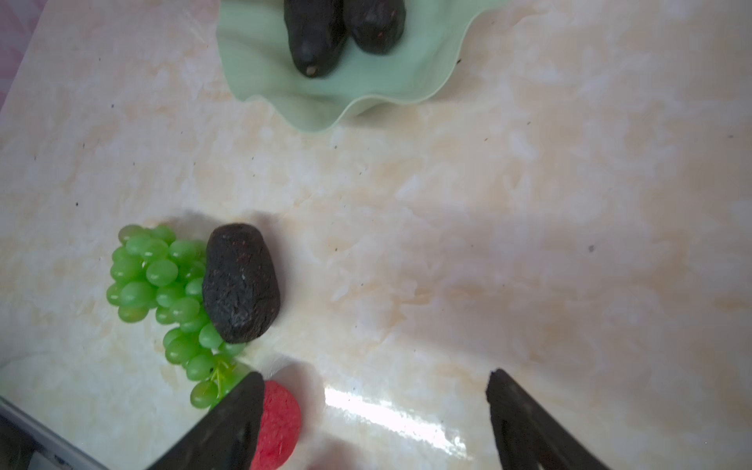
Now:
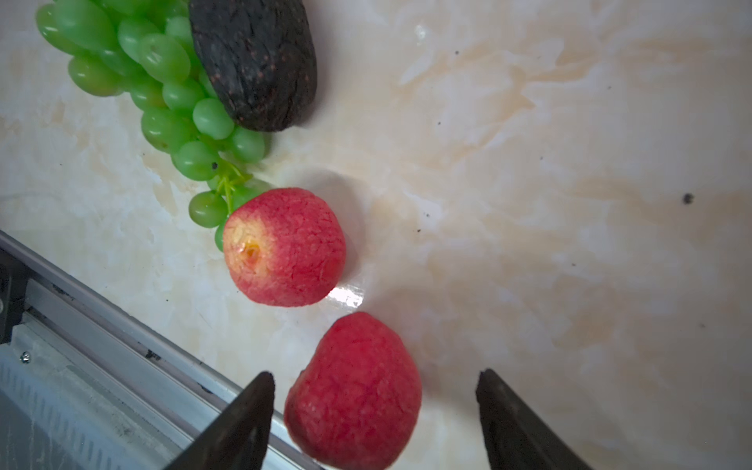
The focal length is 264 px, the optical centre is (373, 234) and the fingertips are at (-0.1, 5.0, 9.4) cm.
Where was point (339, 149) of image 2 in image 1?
[296, 341]
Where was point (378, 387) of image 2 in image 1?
out of view
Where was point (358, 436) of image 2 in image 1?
out of view
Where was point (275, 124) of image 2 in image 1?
[252, 337]
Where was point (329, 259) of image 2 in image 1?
[286, 437]
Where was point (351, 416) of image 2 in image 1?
out of view
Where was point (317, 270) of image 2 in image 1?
[277, 449]
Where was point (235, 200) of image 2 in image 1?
[224, 386]
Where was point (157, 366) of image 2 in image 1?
out of view
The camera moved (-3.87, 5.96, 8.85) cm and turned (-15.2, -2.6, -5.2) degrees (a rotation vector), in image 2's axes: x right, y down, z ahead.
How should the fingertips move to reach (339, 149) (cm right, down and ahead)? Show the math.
Same point in image 1: (296, 341)
Lens distortion: small, but non-square pixels can throw off triangulation
Estimated depth: about 14.2 cm
Right of the camera: about -1.8 cm
Down from the camera: about -4.3 cm
From the fingertips = (right, down, depth) - fingertips = (-1.8, -4.3, 14.2) - (-0.1, 5.0, 9.4) = (-1.7, -9.3, 4.8) cm
Between the fingers? no
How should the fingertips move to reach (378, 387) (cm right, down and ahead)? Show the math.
Same point in image 1: out of view, so can't triangulate
Estimated depth: about 9.2 cm
Right of the camera: about 0.2 cm
Down from the camera: about 5.0 cm
From the fingertips = (right, down, depth) - fingertips = (0.2, 5.0, 9.2) - (-0.1, 5.0, 9.4) = (0.3, 0.0, -0.2) cm
Between the fingers? yes
